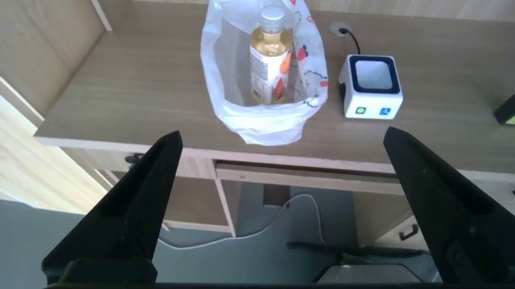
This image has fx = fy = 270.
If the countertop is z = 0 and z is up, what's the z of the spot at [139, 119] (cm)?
Approx. 0.0 cm.
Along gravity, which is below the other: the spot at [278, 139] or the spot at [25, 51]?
The spot at [278, 139].
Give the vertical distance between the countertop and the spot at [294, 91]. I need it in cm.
Approx. 3.0 cm.
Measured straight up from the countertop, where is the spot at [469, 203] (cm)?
Approx. 30.0 cm.
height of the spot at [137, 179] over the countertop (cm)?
Approx. 29.2 cm.
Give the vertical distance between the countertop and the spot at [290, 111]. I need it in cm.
Approx. 8.8 cm.
